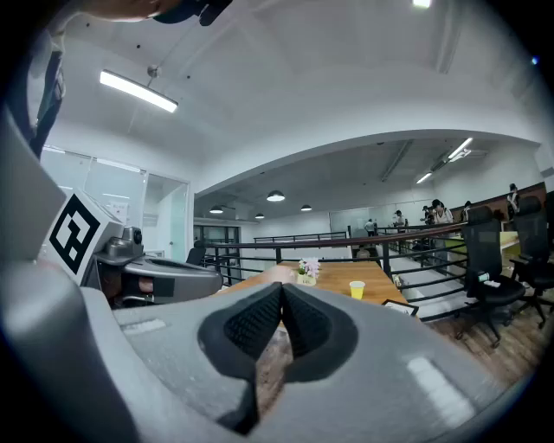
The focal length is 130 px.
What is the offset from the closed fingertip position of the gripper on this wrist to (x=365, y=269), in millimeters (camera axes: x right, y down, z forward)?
(722, 378, 833)

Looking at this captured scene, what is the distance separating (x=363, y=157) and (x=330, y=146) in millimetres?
3202

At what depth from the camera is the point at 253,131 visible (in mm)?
2152

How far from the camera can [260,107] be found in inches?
80.11

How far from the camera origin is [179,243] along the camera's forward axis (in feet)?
8.49

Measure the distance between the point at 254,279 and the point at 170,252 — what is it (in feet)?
10.57

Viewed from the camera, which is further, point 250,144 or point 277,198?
point 277,198

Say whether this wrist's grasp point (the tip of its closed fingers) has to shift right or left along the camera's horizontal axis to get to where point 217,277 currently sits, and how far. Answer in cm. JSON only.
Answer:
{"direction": "left", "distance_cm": 6.4}

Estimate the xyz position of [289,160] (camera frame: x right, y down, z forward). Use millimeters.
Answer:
(143, -861, 1865)

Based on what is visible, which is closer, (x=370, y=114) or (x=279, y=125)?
(x=370, y=114)

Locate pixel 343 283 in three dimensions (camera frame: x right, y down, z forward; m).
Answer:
(0.416, 0.432, 0.763)

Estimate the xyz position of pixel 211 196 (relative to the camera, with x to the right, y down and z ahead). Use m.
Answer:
(-3.085, -0.955, 5.490)

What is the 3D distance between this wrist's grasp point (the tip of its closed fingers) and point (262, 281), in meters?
0.93

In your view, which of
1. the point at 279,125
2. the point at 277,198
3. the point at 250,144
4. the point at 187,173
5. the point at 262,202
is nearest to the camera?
the point at 279,125

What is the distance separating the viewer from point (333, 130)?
149.0 centimetres

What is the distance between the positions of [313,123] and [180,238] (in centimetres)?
347.5

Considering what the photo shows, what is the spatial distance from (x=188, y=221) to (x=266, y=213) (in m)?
4.41

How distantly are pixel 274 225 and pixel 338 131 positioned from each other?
571.6 centimetres

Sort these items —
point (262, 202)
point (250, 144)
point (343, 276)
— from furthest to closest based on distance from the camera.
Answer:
point (262, 202) → point (250, 144) → point (343, 276)

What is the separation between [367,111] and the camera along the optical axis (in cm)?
129.8

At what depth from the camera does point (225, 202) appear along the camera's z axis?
19.585 ft

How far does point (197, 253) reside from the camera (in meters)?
2.19

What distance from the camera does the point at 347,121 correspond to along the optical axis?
1.41 m

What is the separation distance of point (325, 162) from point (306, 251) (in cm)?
420.6

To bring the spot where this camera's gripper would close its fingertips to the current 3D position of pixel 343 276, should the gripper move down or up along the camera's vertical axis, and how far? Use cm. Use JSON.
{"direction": "down", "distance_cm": 38.4}

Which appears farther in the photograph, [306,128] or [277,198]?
[277,198]

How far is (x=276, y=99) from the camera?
1865mm
